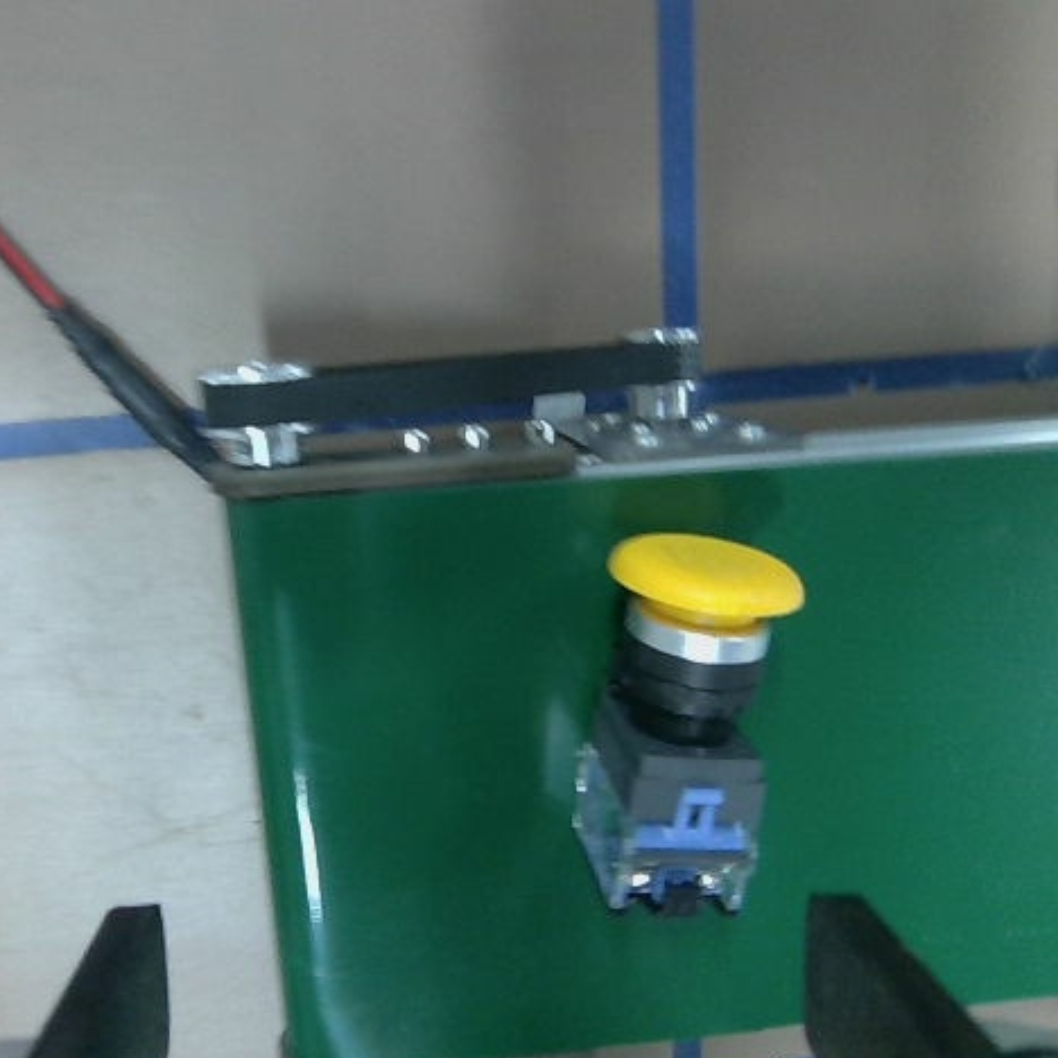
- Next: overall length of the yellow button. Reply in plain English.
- About 3.9 cm, I think.
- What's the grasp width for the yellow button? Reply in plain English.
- Best guess: 2.1 cm.
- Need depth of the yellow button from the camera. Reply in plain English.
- Approximately 22.3 cm.
